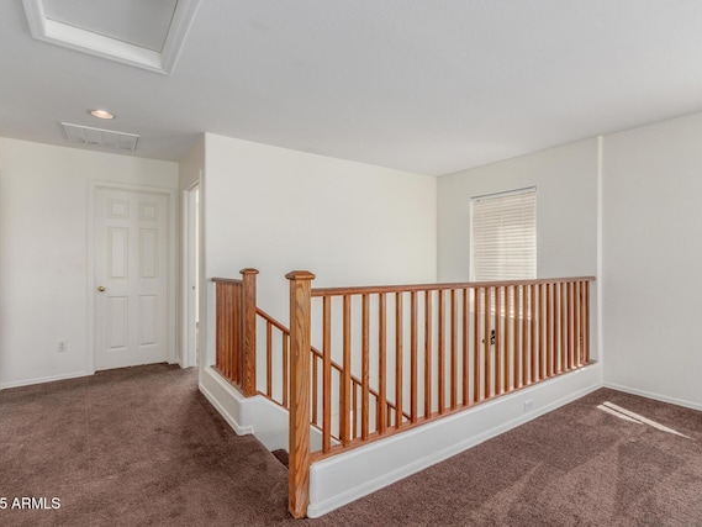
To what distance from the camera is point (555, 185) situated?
11.7ft

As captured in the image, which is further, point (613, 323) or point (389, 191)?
point (389, 191)

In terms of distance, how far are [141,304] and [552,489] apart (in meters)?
4.07

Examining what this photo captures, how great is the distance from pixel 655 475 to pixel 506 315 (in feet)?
3.87

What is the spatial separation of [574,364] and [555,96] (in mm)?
2173

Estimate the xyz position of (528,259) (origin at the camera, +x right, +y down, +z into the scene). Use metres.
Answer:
(1.84, -0.04, 3.85)

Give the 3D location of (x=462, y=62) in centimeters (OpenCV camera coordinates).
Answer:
(61, -111, 207)

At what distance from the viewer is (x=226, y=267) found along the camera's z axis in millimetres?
3287

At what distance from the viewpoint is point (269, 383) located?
2.83 metres

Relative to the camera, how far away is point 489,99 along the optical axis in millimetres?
2534

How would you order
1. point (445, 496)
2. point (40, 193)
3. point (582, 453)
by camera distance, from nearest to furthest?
point (445, 496) < point (582, 453) < point (40, 193)

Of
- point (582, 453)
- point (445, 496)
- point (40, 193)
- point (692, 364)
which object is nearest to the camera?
point (445, 496)

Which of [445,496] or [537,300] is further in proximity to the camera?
[537,300]

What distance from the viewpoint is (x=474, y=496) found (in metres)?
1.83

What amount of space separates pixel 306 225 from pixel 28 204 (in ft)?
8.25

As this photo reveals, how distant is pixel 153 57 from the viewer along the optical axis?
7.02ft

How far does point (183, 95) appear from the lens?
8.31 ft

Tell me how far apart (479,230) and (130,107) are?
11.5 ft

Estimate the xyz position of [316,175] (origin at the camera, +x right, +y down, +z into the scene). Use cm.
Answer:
(-34, -88, 386)

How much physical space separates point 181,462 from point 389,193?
331 centimetres

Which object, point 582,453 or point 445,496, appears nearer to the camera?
point 445,496

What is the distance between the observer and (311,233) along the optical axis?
150 inches

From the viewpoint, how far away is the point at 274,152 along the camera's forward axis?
3578mm
